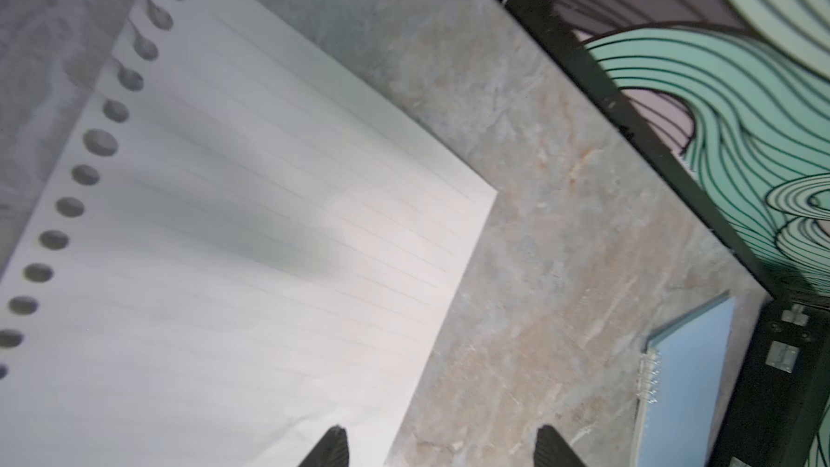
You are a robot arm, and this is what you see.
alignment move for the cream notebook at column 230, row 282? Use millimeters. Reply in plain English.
The in-plane displacement between the gripper axis and the cream notebook at column 230, row 282 amounts to 81 mm left and 26 mm up.

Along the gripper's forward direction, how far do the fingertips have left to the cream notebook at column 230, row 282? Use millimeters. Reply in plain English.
The cream notebook at column 230, row 282 lies ahead of the gripper tips, along the gripper axis, by 41 mm.

